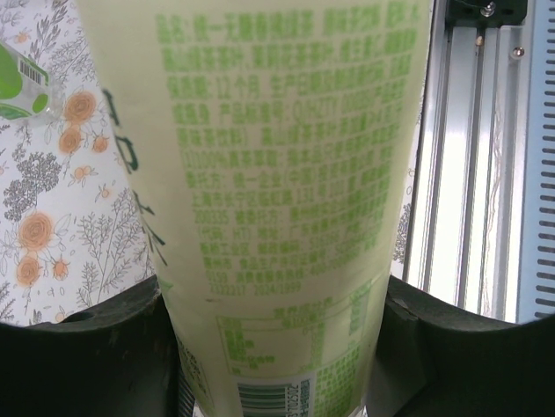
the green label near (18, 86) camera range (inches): 13.3
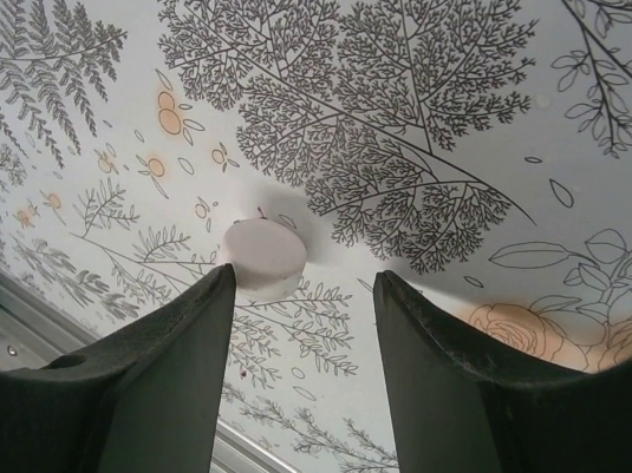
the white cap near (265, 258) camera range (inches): 6.3
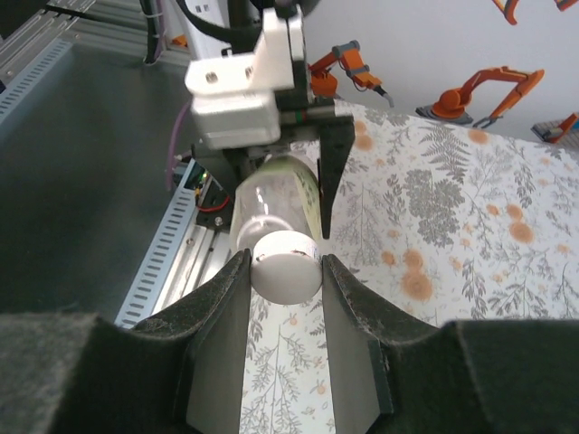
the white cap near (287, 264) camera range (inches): 5.3
